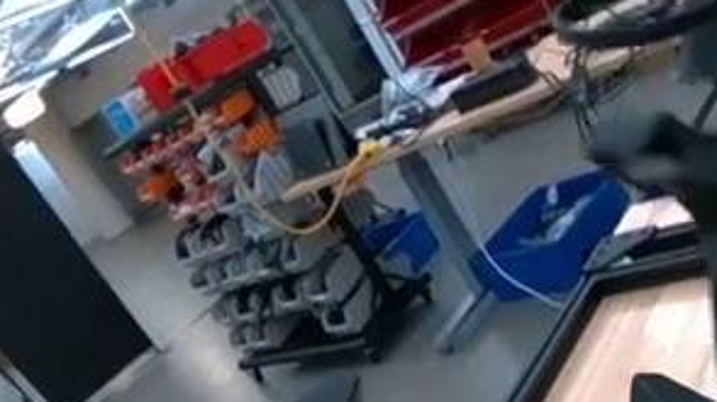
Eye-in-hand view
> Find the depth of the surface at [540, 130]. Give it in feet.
14.1 feet or so.
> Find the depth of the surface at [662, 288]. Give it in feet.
2.2 feet or so.
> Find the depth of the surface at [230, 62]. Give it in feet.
9.8 feet or so.
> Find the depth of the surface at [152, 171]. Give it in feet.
11.5 feet or so.
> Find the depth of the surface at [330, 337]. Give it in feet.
10.7 feet or so.
